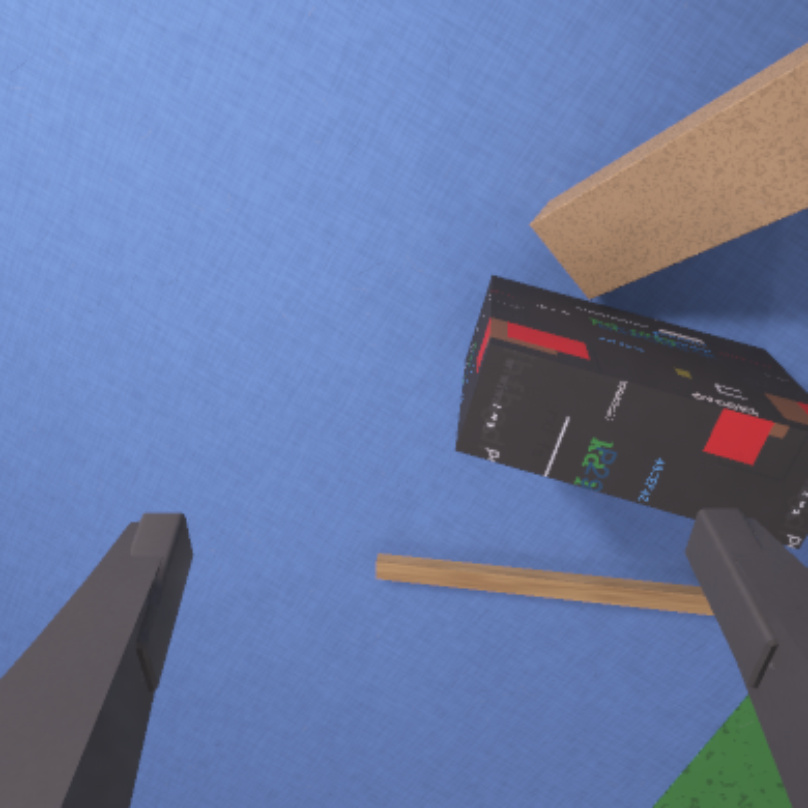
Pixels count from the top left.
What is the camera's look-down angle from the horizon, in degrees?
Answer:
64
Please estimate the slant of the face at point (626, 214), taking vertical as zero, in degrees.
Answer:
53
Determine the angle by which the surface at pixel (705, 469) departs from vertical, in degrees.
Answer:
90
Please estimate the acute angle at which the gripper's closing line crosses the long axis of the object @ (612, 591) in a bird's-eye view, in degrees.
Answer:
1
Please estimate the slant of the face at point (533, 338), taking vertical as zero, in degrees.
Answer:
0
